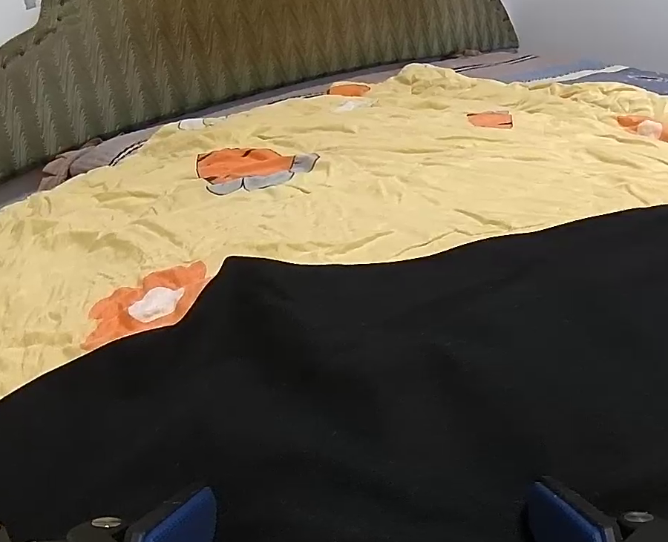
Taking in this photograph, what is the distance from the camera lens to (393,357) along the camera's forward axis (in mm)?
184

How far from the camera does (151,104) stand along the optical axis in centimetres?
128.5

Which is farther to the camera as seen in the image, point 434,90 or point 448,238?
point 434,90

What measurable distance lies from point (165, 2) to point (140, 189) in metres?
0.954

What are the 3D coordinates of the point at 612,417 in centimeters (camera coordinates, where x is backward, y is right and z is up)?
(-14.9, 8.4, -4.3)

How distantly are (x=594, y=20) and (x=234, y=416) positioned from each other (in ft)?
7.098

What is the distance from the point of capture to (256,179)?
17.83 inches

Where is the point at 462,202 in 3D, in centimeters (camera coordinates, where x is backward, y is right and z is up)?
(-35.5, 8.3, 4.6)

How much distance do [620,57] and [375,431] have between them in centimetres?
210.9

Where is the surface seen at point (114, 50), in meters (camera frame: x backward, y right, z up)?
(-1.191, -0.526, 0.543)

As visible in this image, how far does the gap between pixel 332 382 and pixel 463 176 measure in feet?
0.854

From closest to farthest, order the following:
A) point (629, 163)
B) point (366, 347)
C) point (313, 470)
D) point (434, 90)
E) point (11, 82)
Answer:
point (313, 470), point (366, 347), point (629, 163), point (434, 90), point (11, 82)

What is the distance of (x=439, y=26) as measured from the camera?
1.798 m

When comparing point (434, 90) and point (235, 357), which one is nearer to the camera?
point (235, 357)

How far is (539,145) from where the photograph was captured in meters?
0.459

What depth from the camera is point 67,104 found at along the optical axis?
3.795 ft

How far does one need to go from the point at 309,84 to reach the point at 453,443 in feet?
4.886

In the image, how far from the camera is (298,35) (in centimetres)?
148.1

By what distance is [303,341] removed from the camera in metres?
0.200

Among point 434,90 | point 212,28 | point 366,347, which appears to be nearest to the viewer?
point 366,347

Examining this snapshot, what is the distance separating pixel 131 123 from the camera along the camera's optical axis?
1270mm

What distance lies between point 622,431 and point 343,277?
13.7 centimetres
